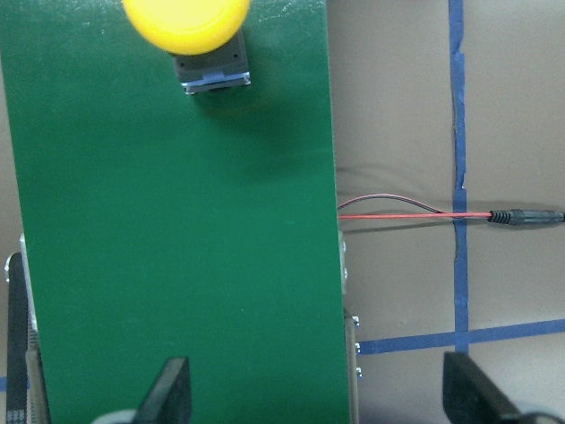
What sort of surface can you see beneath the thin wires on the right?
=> A plain, flat greyish surface
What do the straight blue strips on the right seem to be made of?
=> Adhesive tape
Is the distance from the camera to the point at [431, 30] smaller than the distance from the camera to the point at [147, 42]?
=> no
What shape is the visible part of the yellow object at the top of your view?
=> It has a smooth, rounded outline, like part of a circle or dome.
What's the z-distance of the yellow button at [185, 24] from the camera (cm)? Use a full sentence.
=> The yellow button at [185, 24] is at a depth of 12.6 centimeters.
